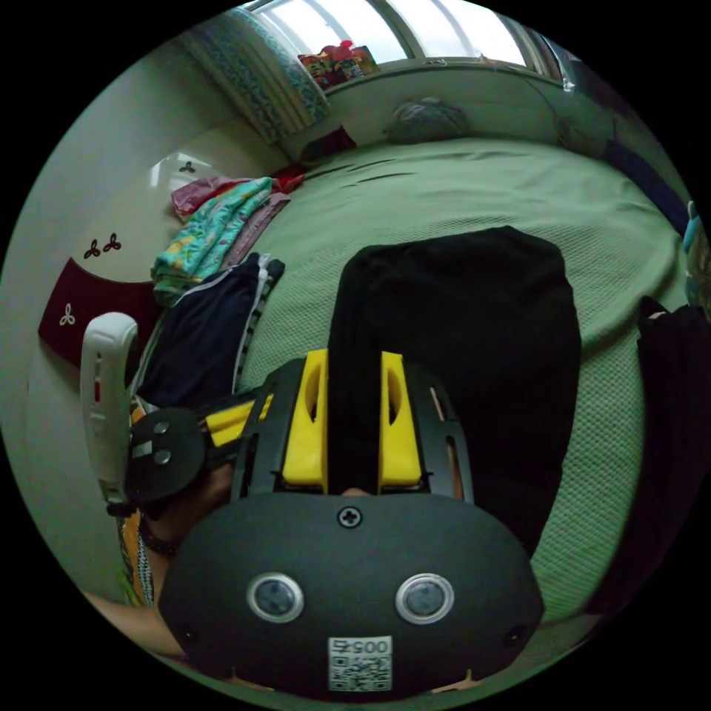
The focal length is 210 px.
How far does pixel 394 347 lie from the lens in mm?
217

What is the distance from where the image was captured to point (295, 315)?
31.9cm

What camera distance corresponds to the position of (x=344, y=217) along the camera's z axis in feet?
1.421

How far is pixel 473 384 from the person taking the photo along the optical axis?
0.178 m

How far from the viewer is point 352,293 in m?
0.258

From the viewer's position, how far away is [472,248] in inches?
8.66

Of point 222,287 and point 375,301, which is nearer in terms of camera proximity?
point 375,301

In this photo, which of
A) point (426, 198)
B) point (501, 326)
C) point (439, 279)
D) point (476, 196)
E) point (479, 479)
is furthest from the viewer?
point (426, 198)

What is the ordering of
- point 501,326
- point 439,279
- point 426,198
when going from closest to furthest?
point 501,326 < point 439,279 < point 426,198

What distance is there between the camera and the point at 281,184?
2.356 feet

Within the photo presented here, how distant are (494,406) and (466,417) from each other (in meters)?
0.030

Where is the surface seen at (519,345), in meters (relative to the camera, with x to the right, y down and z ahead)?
(0.167, -0.017, 0.175)

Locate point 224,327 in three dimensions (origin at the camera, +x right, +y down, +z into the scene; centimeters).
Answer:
(-22.6, -5.8, 30.8)

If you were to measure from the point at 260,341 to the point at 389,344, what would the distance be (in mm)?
229

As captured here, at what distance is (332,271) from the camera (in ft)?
1.095

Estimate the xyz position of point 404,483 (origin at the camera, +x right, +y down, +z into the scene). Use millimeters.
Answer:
(16, 41, 61)

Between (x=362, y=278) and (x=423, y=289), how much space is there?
8.2 centimetres

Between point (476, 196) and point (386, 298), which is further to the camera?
point (476, 196)

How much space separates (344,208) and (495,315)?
48.0 centimetres

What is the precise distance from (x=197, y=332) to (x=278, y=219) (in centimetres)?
56.4

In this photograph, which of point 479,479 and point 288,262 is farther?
point 288,262

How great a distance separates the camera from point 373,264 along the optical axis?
0.871 ft

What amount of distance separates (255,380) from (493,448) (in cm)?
32.2
